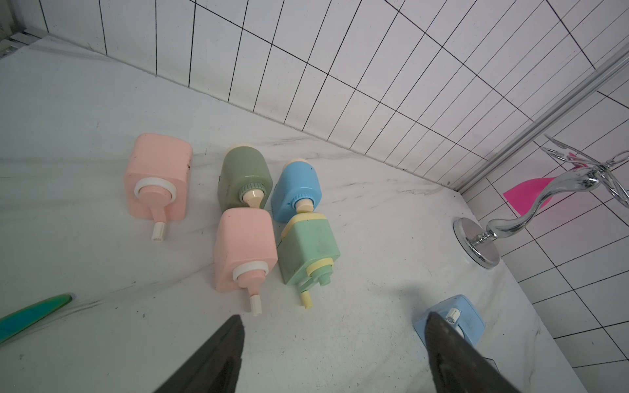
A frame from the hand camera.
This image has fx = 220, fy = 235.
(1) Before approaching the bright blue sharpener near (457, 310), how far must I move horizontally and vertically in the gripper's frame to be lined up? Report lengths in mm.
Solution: 173 mm to the right, then 168 mm down
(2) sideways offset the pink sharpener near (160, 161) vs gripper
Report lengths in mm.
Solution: 174 mm to the left
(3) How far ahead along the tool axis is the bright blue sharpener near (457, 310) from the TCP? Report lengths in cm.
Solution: 13.5 cm
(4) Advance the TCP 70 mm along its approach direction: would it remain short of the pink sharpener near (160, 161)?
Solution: Yes
